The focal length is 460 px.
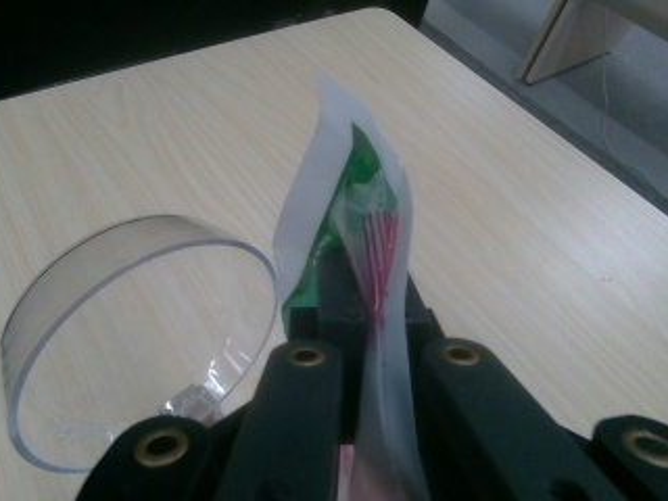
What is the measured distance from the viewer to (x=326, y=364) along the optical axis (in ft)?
0.23

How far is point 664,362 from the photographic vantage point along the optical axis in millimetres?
319

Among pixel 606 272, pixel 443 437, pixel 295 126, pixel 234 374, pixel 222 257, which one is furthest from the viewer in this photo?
pixel 295 126

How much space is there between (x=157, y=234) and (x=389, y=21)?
51.6 centimetres

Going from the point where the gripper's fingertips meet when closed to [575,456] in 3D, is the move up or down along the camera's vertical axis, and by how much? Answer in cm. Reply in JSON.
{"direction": "down", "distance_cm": 1.7}

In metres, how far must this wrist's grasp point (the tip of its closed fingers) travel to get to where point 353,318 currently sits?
0.03

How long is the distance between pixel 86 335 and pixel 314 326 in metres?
0.24

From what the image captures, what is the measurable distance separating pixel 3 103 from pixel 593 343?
50.7cm

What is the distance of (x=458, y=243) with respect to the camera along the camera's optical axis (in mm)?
355

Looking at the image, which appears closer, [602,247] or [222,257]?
[222,257]

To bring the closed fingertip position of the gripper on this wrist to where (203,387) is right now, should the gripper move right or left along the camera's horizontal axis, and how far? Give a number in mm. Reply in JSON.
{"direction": "left", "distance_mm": 50}

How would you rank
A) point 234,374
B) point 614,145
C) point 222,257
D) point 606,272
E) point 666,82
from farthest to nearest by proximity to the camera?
1. point 666,82
2. point 614,145
3. point 606,272
4. point 222,257
5. point 234,374

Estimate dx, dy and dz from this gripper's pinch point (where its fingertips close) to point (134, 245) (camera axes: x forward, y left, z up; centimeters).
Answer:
(-0.9, 5.0, 0.8)

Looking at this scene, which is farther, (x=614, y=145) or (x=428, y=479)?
(x=614, y=145)

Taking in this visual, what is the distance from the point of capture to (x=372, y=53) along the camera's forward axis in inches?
19.44

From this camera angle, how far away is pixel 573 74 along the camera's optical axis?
1.68 meters

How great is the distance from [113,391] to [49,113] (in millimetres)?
261

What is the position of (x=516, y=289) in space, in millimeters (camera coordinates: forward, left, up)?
(338, -133, -28)

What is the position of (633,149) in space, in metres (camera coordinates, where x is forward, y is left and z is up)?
(1.475, -0.947, 0.321)

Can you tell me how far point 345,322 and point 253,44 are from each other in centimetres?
46.3

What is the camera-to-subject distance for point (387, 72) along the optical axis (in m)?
0.48

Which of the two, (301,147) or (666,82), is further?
(666,82)

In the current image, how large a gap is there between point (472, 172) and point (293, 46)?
235 millimetres

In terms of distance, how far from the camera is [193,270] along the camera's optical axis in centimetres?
30.9

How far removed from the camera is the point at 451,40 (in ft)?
5.66

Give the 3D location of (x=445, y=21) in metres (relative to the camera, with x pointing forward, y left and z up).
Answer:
(1.798, -0.437, 0.899)

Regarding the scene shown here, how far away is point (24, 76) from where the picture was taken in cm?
54.3
